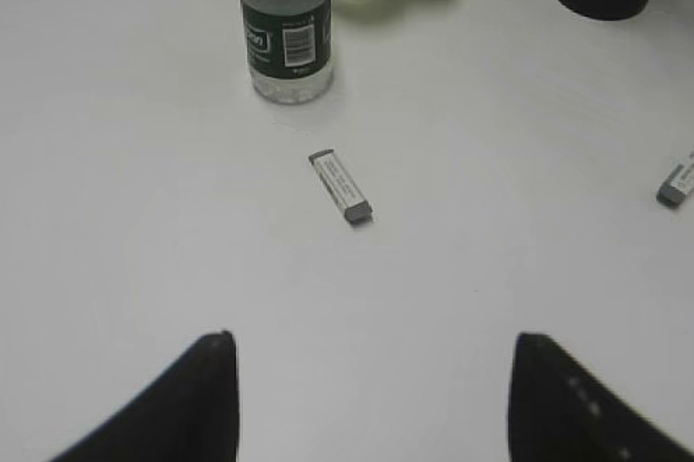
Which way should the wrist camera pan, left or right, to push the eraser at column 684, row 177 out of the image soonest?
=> left
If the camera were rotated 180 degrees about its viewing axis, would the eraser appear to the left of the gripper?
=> yes
